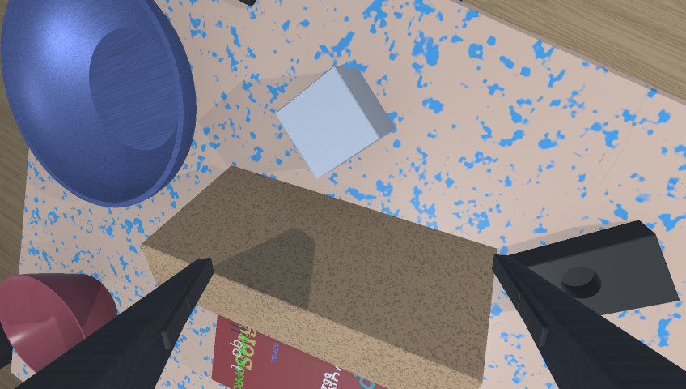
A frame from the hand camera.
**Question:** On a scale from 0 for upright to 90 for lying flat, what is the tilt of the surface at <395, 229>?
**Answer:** 21 deg

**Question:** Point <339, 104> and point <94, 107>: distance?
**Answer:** 0.205 metres

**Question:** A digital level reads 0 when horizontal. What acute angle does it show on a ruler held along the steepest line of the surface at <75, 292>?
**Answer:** 65 deg

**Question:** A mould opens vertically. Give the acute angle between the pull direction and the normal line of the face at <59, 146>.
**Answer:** 60 deg

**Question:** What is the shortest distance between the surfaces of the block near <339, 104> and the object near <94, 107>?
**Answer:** 0.056 metres

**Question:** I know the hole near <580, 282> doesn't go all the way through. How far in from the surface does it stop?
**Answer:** 0.012 metres

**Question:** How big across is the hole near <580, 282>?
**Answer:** 0.017 metres

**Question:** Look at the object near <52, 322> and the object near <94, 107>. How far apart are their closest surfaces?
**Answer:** 0.085 metres

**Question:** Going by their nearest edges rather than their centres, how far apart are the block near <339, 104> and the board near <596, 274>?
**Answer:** 0.092 metres

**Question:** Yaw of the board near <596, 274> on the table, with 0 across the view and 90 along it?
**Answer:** 26 deg

